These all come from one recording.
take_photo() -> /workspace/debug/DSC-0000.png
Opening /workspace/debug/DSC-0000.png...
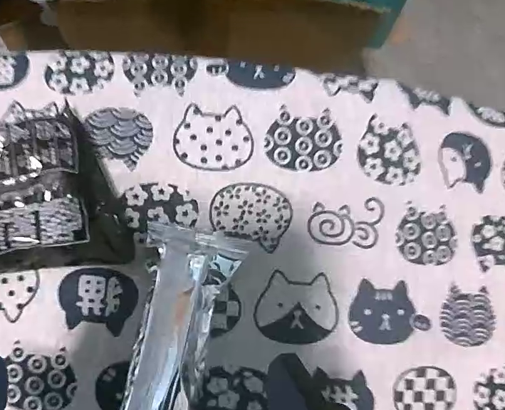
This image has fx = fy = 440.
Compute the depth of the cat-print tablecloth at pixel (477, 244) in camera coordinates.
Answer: 236 mm
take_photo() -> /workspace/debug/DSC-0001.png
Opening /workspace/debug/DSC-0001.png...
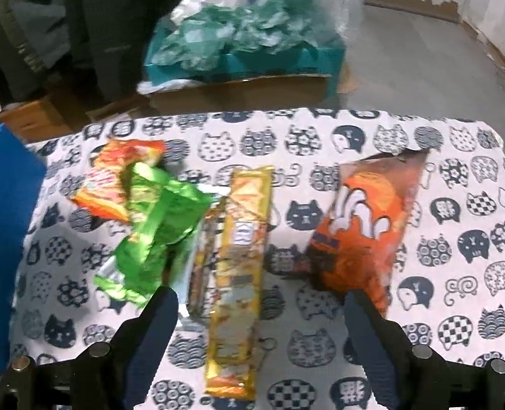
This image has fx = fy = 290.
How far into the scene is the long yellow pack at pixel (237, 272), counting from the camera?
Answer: 244 mm
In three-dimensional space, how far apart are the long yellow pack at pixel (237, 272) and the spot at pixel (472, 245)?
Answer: 249 mm
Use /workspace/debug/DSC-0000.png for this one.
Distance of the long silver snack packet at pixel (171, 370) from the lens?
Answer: 169 mm
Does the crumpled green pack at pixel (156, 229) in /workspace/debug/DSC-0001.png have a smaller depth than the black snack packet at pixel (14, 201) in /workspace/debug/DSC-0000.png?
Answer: no
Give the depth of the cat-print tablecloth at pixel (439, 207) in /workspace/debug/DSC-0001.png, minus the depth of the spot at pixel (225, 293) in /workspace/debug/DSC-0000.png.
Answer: 62 mm
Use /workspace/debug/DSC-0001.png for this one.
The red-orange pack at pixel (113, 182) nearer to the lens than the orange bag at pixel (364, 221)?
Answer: no
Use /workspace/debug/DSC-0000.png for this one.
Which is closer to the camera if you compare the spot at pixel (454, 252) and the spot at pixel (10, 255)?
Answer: the spot at pixel (10, 255)
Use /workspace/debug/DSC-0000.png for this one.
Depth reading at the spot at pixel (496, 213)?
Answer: 242 mm
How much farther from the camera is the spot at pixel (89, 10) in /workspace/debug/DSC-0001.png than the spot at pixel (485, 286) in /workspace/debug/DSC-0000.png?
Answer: 116 mm
